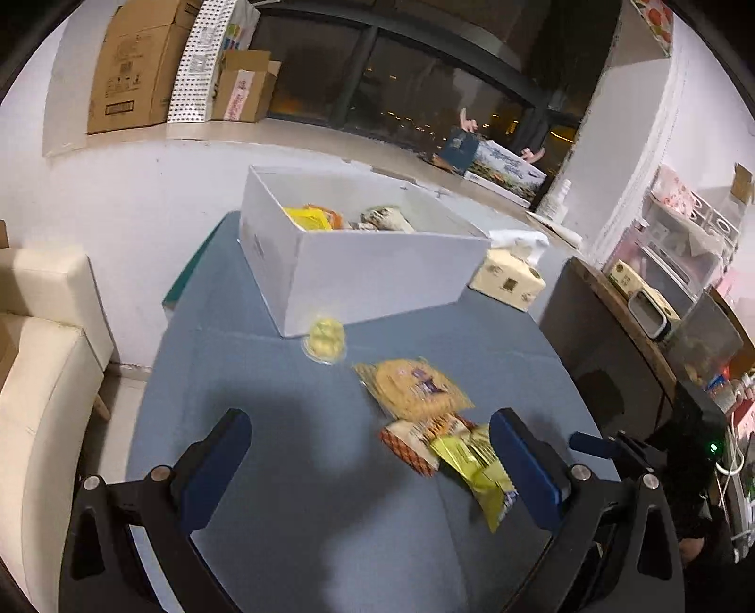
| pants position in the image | No pants in this image |
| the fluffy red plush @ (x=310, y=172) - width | No fluffy red plush in this image |
| tan cookie pack in frame | Yes |
| blue table (x, y) | (x=283, y=472) |
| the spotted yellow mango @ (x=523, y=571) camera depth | Not in frame |
| orange pack pixel | (x=411, y=446) |
